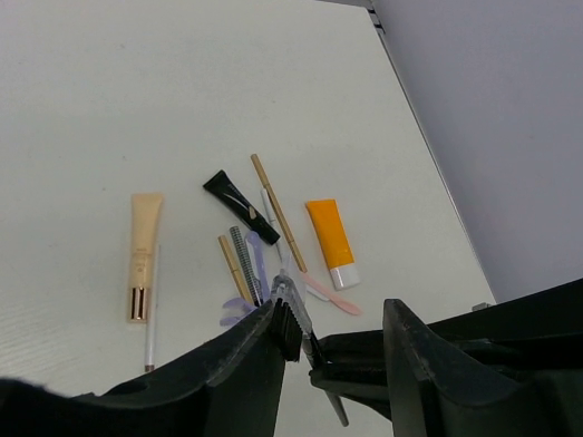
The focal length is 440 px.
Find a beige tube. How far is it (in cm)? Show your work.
Position in the image: (145, 204)
Opposite edges: (143, 322), (147, 194)
Size in the image = sqrt((147 - 143)**2 + (322 - 194)**2) = 128 px
Real size ~ 12.4 cm
Depth = focal length * real size / size in the image = 440 * 12.4 / 128 = 42.6 cm
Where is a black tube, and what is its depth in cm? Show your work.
Position in the image: (221, 187)
Opposite edges: (212, 177), (270, 244)
Size in the image = sqrt((270 - 212)**2 + (244 - 177)**2) = 89 px
Real size ~ 9.4 cm
Depth = focal length * real size / size in the image = 440 * 9.4 / 89 = 46.5 cm
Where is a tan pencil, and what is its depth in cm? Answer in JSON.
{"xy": [253, 157], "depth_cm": 51.3}
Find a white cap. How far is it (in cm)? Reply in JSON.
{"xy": [346, 277], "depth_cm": 53.4}
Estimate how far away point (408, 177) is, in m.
0.68
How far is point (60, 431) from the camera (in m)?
0.04
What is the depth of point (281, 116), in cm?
56.1
